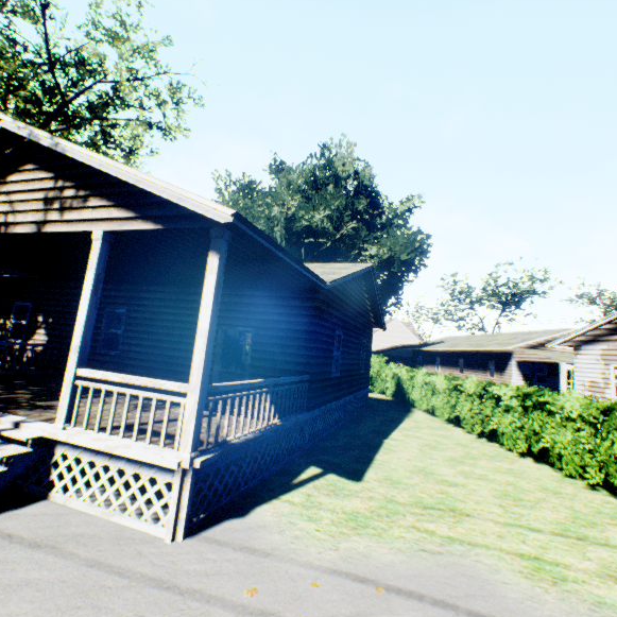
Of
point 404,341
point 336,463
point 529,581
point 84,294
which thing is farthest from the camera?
point 404,341

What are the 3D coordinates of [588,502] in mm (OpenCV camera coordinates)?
(6350, 4380, 7678)

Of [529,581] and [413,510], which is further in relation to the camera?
[413,510]

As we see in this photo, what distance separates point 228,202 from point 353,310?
1273 inches

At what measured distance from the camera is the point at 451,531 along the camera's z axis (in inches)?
228

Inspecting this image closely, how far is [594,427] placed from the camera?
886 cm

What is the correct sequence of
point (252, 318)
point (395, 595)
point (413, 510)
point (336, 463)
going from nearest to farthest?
point (395, 595), point (413, 510), point (336, 463), point (252, 318)

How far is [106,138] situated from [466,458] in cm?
2873

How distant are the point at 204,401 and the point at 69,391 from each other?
8.33ft

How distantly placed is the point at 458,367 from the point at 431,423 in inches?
836

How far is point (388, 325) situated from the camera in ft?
228

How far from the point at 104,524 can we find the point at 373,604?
3.86 meters

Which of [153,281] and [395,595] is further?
[153,281]

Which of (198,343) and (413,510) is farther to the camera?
(413,510)

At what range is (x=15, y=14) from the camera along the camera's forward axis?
56.5 ft

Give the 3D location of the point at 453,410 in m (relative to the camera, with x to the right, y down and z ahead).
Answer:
(6.68, 4.64, 15.58)

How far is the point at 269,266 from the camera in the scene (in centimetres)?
744

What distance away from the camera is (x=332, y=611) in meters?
3.79

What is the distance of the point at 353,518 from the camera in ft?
19.4

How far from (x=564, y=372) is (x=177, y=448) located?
84.4 ft

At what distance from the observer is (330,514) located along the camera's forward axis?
6003 mm

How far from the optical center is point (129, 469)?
529cm

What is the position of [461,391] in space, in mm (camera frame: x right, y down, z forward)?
(6874, 3683, 15204)
